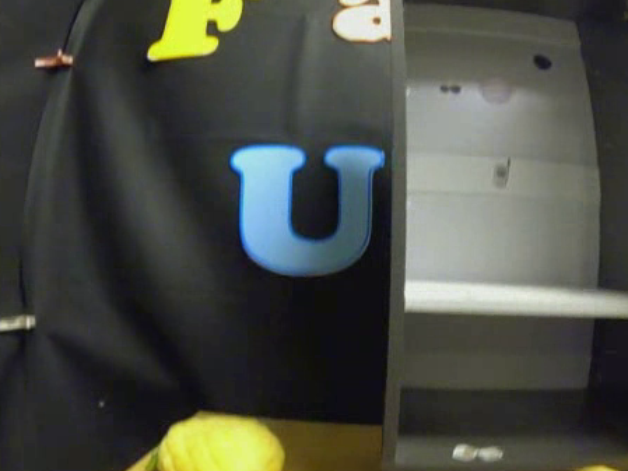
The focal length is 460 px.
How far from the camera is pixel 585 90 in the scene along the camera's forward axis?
68.4 cm

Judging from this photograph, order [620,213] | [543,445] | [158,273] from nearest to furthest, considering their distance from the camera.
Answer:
[543,445], [620,213], [158,273]

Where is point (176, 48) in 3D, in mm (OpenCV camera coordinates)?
(-322, -518, 949)

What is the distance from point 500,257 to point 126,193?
756 millimetres

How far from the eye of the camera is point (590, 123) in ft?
2.230

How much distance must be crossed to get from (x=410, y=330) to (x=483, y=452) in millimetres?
276

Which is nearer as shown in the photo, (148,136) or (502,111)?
(502,111)

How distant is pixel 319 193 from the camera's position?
0.893 m

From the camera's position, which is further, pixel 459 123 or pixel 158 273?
pixel 158 273

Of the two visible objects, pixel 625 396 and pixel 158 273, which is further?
pixel 158 273

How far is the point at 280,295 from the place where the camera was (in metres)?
0.884

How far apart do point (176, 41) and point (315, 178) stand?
0.527 metres

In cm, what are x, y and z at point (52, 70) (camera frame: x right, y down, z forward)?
(-64.8, -50.1, 92.0)

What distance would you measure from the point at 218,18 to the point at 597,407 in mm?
1180

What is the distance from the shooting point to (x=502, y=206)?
2.287ft

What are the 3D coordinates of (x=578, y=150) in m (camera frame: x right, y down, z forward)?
(0.458, -0.190, 0.681)

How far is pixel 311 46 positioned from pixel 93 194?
0.614 meters

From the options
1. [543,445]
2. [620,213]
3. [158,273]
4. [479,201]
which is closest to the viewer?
[543,445]

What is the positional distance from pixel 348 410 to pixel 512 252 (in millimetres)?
489

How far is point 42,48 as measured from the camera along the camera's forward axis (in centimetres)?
87.0

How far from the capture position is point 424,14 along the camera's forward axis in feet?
2.408

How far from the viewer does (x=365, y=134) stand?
90.6 centimetres

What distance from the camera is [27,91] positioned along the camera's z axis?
850 millimetres
